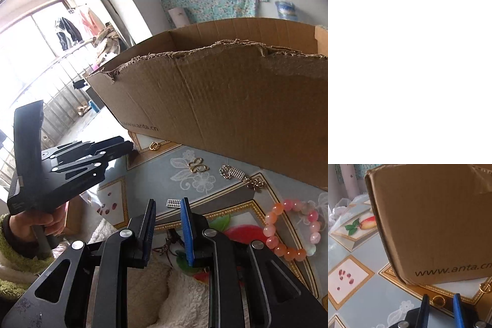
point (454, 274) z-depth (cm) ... 12.8
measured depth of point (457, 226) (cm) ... 9.4
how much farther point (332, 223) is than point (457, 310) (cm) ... 141.2
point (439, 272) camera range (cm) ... 12.7
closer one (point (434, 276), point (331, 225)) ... point (434, 276)
